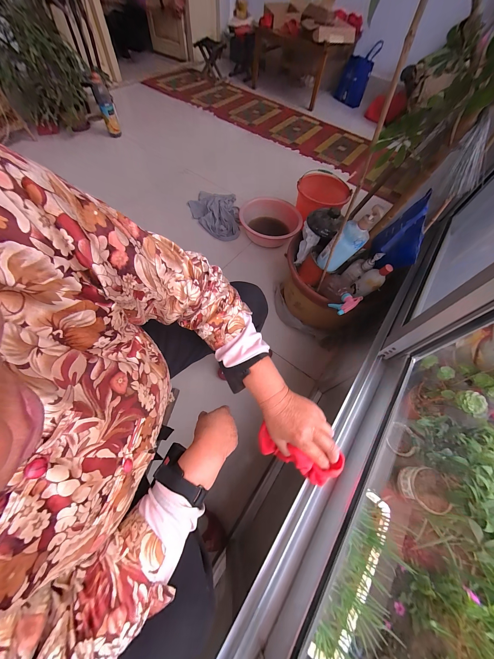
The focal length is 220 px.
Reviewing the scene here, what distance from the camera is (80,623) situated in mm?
232

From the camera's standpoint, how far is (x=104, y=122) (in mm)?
1946

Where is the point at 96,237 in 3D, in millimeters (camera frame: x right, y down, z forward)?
(-137, -83, 204)

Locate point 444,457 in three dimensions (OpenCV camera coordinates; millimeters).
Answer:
(773, 499, 876)

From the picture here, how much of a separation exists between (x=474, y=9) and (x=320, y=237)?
531 millimetres

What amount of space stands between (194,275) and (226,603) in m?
0.806

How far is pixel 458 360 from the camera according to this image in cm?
115.8

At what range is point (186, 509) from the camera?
1.010 ft

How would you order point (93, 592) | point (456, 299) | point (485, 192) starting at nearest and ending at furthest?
point (93, 592), point (456, 299), point (485, 192)

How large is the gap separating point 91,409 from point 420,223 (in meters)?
0.866

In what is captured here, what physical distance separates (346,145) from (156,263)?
2683mm

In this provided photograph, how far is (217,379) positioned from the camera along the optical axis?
3.193 ft

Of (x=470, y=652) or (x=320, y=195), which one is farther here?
(x=320, y=195)

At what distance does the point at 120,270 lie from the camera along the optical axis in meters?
0.233

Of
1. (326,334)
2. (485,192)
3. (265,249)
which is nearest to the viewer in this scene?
(485,192)

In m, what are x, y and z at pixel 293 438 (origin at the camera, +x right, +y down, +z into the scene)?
(0.075, 0.175, 0.359)

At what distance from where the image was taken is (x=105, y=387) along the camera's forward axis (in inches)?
8.78

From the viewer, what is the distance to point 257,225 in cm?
157.2

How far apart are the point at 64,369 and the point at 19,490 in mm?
90

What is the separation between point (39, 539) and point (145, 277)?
248 millimetres

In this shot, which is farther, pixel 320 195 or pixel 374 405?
pixel 320 195

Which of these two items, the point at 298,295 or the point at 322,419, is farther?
the point at 298,295

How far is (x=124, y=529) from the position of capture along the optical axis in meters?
0.290
